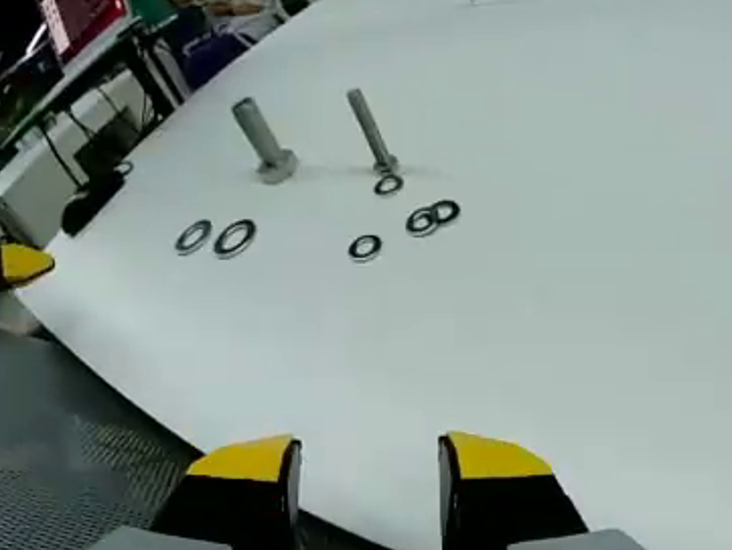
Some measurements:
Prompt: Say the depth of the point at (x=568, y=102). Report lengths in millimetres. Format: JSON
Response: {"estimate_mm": 259}

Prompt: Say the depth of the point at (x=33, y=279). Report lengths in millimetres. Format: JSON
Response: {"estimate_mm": 287}

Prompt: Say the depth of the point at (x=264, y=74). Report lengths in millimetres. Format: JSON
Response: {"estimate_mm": 577}

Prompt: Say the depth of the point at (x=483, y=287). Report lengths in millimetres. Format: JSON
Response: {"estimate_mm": 191}

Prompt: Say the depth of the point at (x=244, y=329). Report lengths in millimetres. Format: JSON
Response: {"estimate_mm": 231}

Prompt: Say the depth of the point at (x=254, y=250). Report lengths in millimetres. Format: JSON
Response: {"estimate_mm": 276}

